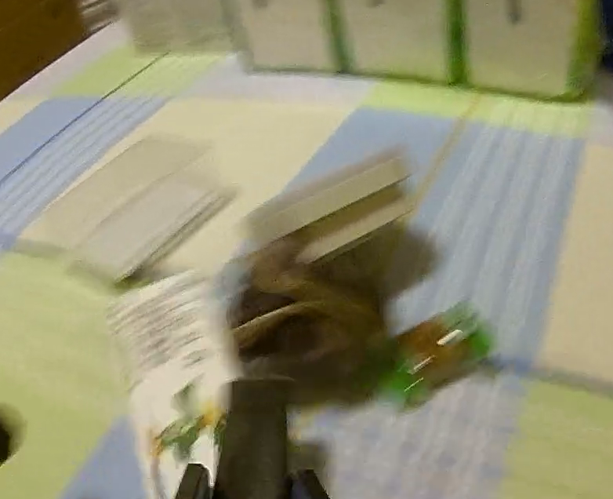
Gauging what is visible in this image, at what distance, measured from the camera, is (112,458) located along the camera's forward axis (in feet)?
0.668

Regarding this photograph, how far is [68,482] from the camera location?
19.6 cm

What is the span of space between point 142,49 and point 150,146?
0.608 feet

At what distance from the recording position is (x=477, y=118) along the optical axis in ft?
1.142

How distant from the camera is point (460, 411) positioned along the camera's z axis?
0.656 ft

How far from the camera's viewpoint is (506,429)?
0.629ft

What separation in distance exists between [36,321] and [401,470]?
0.191m

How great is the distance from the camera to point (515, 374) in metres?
0.209

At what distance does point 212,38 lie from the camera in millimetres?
477

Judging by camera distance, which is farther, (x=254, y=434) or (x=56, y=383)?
(x=56, y=383)

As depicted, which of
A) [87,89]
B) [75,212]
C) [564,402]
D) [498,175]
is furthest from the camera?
[87,89]

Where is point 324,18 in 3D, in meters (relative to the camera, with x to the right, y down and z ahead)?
(0.015, -0.162, 0.388)

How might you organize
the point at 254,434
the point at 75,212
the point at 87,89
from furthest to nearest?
the point at 87,89 → the point at 75,212 → the point at 254,434

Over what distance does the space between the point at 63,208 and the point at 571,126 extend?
12.44 inches

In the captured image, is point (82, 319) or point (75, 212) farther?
point (75, 212)

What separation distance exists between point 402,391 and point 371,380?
1.3cm

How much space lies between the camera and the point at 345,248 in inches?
8.84

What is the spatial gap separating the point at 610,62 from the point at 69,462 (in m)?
0.429

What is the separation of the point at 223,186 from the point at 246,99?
0.106m

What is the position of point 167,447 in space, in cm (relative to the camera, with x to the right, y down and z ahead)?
(-3.9, 5.6, 15.7)

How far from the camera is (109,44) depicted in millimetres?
567

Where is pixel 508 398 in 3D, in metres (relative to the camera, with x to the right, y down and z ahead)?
(0.075, 0.052, 0.201)

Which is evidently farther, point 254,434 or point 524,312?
point 524,312
